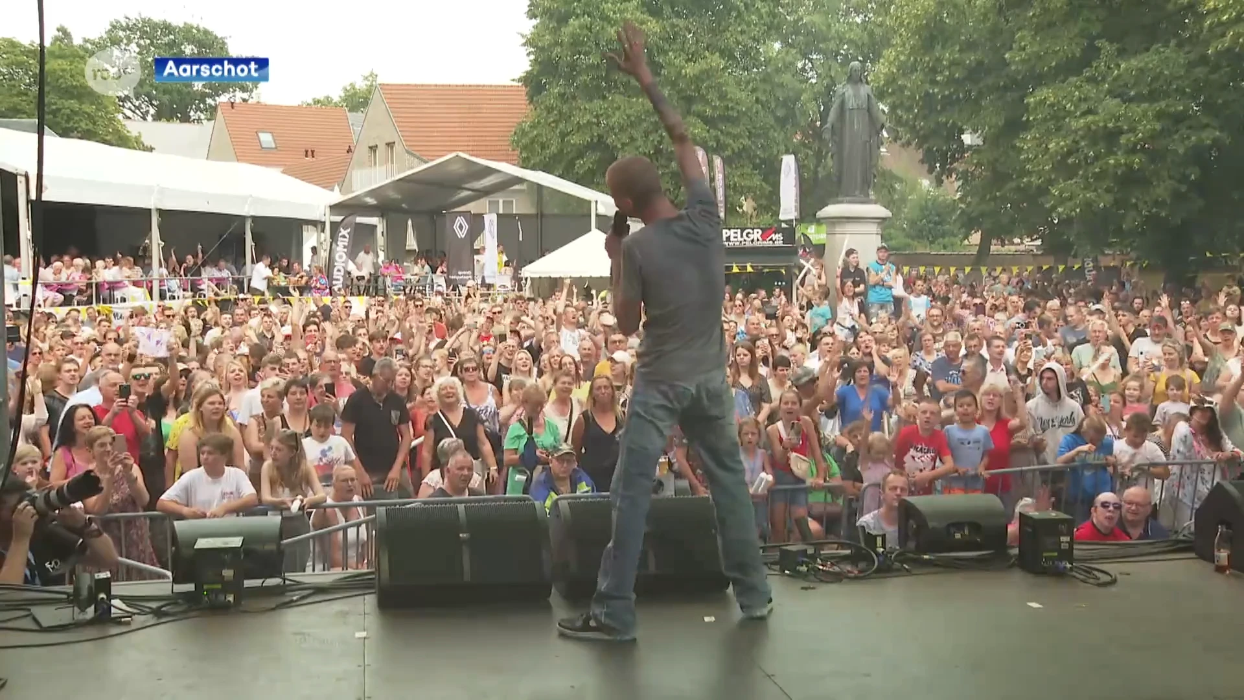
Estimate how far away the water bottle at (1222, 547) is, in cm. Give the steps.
Edge pixels: (1222, 525), (1222, 573)
True size ≈ 16.3 cm
Size in pixels = 573 - 525 = 48 px
Focal length ≈ 1280 px
Depth = focal length · true size / size in pixels = 1280 · 16.3 / 48 = 434.7 cm
